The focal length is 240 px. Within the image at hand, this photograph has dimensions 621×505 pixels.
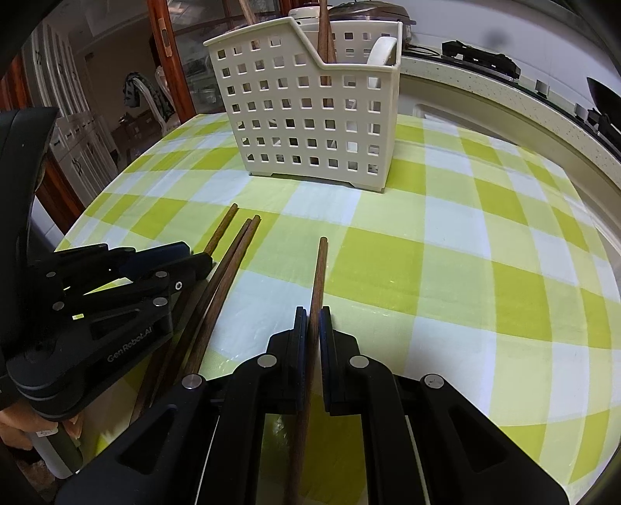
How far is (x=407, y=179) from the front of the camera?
0.679 feet

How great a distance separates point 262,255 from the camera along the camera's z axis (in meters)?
0.167

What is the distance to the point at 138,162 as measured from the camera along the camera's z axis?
14.06 inches

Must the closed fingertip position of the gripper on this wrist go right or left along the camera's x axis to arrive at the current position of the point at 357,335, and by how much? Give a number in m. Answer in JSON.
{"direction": "right", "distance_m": 0.023}

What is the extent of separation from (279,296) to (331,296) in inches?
1.25

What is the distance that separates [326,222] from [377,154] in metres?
0.067

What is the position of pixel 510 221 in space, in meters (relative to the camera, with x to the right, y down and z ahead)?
(0.181, -0.032, 0.162)

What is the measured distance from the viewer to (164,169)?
29.5cm

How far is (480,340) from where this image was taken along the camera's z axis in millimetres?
110

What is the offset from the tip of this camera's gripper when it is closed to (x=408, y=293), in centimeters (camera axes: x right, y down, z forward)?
(5.7, -1.5, 0.8)

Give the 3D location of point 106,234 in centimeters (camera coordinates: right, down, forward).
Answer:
(-26.0, -2.8, 21.9)

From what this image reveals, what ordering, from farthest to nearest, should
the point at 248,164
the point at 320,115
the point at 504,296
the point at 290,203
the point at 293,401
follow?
the point at 248,164, the point at 290,203, the point at 320,115, the point at 504,296, the point at 293,401

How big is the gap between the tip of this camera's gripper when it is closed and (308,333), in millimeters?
7

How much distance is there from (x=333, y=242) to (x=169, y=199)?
20.1 cm

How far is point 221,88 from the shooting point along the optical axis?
0.158 metres

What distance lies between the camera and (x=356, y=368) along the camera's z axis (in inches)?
2.88

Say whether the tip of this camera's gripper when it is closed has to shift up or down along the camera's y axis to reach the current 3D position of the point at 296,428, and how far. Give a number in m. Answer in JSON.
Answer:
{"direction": "down", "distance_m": 0.049}

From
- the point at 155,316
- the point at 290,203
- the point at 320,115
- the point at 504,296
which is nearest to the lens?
the point at 155,316

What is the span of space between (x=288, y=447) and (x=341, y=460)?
27 millimetres

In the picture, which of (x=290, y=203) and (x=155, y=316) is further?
(x=290, y=203)

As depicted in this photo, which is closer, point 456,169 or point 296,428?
point 296,428

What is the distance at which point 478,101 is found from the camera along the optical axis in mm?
291

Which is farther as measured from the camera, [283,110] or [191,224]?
[191,224]

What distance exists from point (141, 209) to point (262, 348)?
9.38 inches

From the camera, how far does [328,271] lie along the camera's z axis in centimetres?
15.3

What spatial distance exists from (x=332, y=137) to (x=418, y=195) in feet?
0.293

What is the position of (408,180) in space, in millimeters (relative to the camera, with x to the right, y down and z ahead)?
(91, -73, 206)
